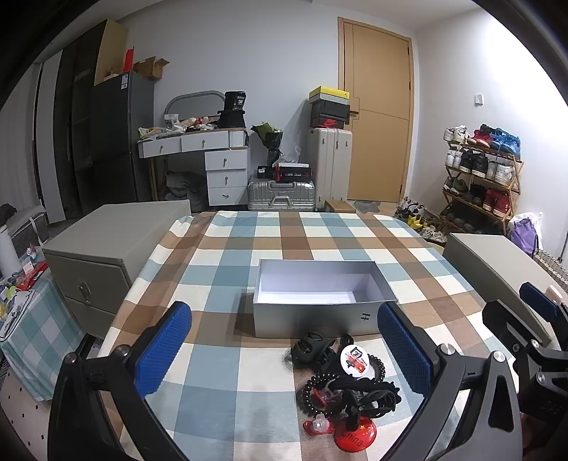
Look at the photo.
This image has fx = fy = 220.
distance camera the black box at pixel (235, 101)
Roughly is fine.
About 141 centimetres from the camera.

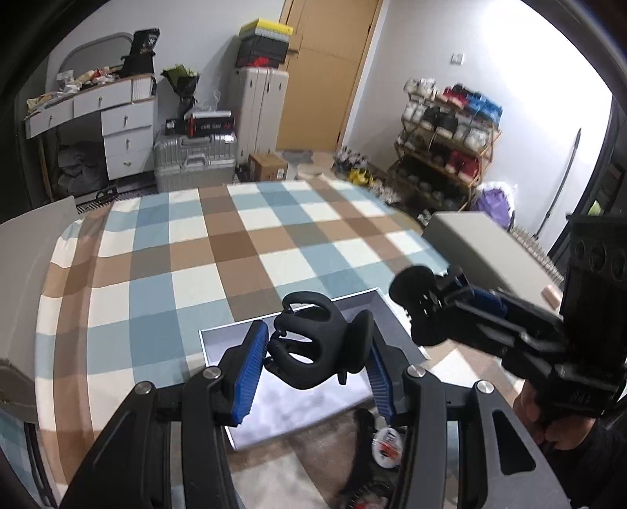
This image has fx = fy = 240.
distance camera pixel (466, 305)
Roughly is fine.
About 10 centimetres from the camera.

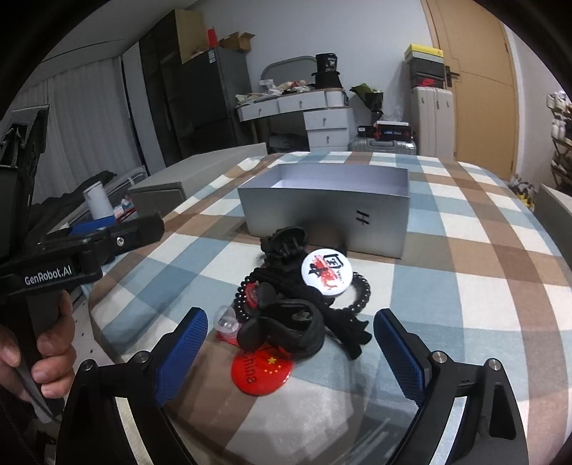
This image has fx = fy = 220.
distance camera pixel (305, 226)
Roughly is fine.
About 23 centimetres from the camera.

